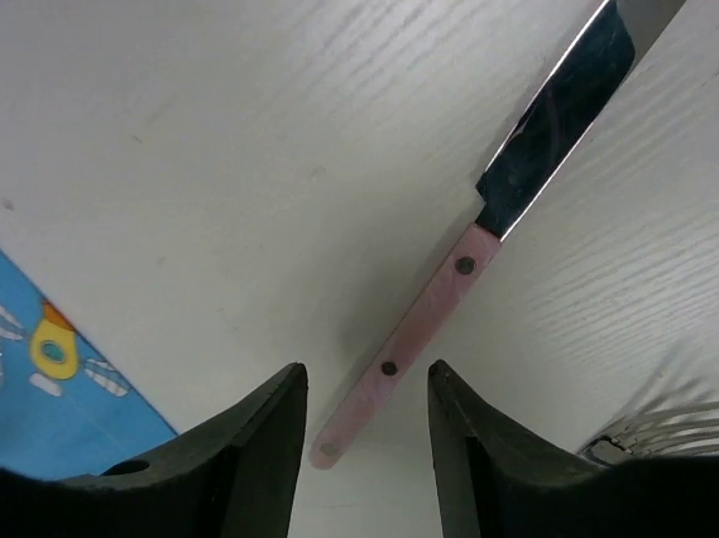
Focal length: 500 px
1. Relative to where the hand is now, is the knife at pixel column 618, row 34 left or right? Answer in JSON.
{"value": "right"}
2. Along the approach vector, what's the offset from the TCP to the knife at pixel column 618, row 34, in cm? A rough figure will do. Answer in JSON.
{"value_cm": 6}
